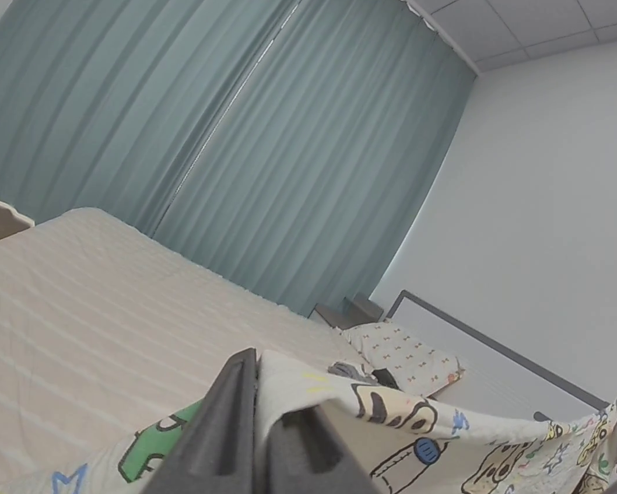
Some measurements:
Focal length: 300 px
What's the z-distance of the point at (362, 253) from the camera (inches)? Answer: around 90.6 in
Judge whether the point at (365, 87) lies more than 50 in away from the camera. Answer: yes
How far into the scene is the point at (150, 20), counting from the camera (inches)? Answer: around 52.7 in
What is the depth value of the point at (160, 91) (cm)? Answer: around 148.7 cm
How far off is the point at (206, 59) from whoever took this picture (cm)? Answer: around 153.7 cm
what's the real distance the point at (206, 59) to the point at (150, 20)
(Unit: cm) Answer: around 44.5 cm
